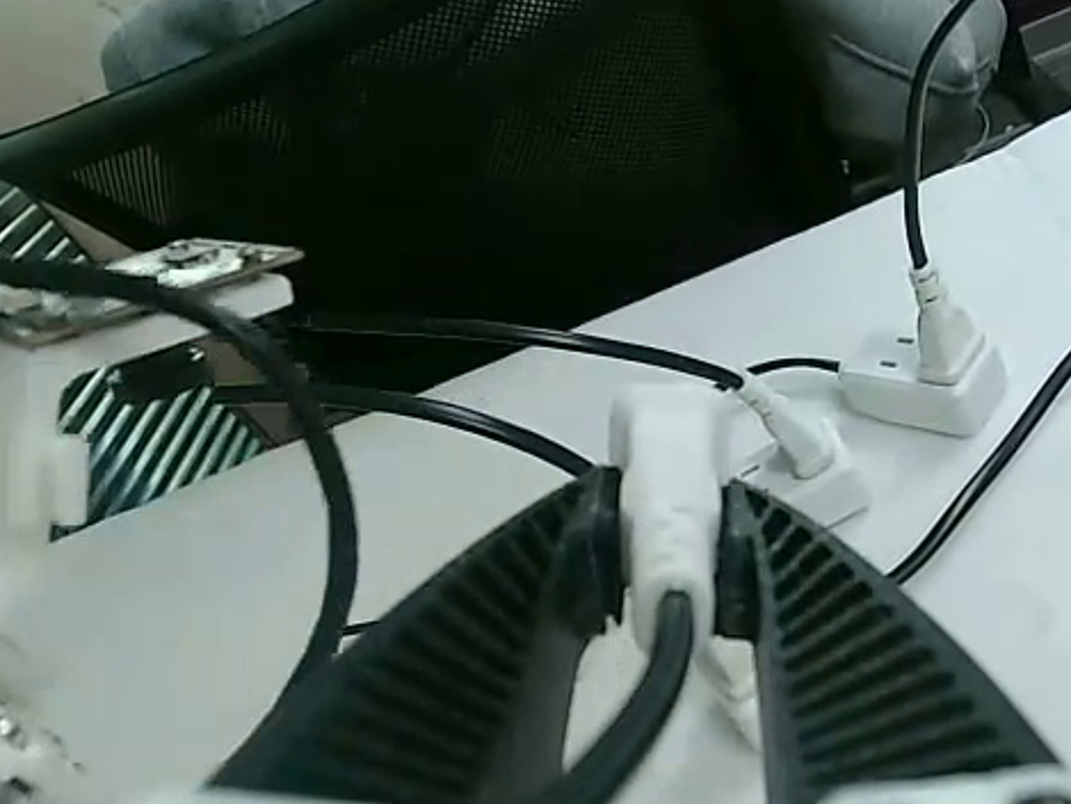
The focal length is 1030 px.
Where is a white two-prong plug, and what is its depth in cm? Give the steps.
Pixel: (935, 378)
Opposite edges: (888, 334), (992, 412)
Span in the image = √((992 − 888)² + (412 − 334)²) = 130 px
Actual span ≈ 4.5 cm
Depth = focal length × actual span / span in the image = 1030 × 4.5 / 130 = 35.7 cm
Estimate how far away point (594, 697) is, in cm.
31.8
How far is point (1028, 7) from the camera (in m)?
1.921
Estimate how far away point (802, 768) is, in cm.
8.7
